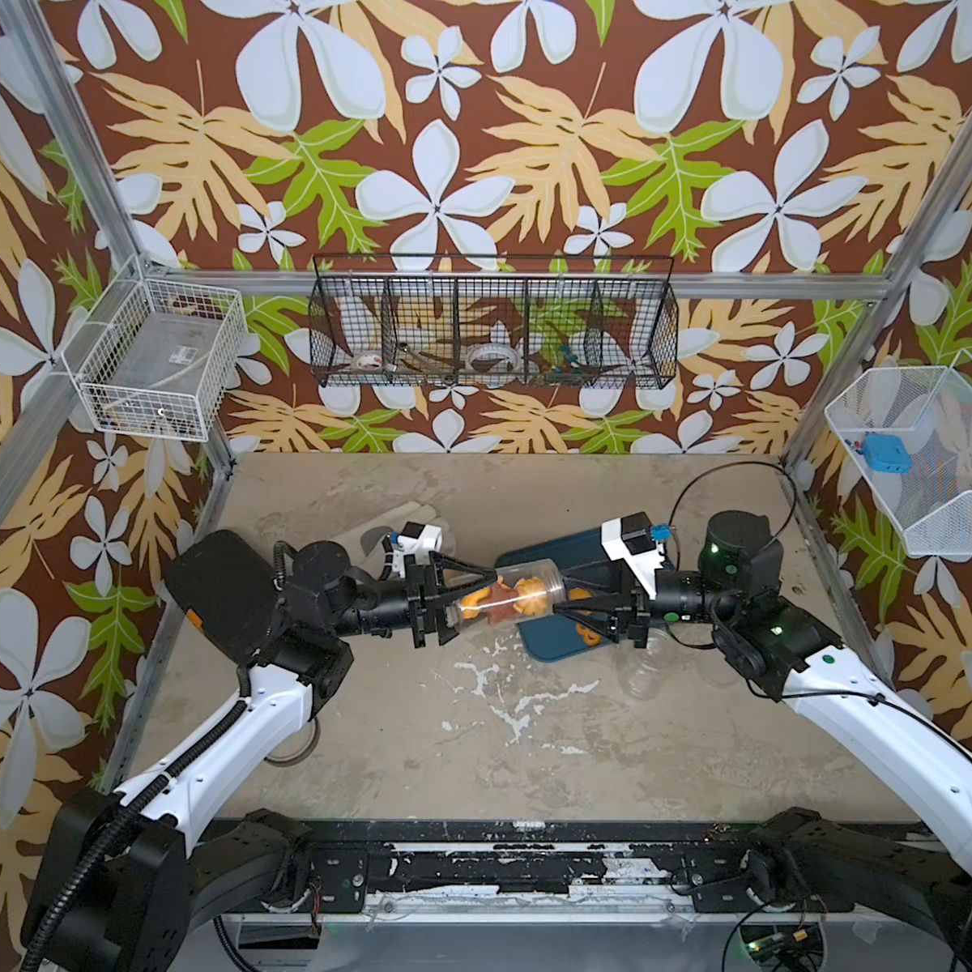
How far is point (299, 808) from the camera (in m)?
0.813
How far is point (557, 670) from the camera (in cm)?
94.5
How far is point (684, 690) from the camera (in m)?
0.928
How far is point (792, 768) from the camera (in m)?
0.852
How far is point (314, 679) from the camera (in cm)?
58.0
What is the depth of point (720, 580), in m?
0.587
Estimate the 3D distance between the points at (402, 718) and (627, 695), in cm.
34.7
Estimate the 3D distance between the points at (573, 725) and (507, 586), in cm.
30.8
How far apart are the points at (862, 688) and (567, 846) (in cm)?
45.8
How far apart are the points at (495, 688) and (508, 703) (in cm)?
3.0
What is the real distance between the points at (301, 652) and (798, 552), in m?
0.907
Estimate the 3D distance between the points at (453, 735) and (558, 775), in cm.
16.2
